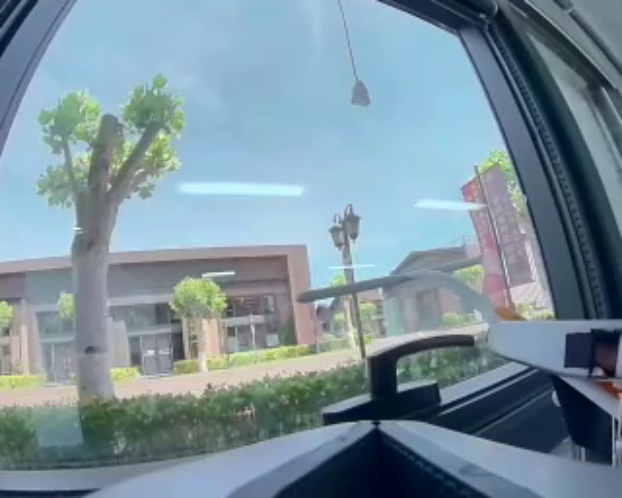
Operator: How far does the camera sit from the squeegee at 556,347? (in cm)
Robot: Estimated at 12.3 cm.
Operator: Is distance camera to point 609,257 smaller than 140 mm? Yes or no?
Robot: No.
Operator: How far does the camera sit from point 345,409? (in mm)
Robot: 223 mm, roughly.
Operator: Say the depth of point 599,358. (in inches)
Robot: It's roughly 4.0 in from the lens.
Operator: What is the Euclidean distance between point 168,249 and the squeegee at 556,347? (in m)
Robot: ~0.336 m
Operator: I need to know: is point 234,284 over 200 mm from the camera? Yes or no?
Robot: Yes.
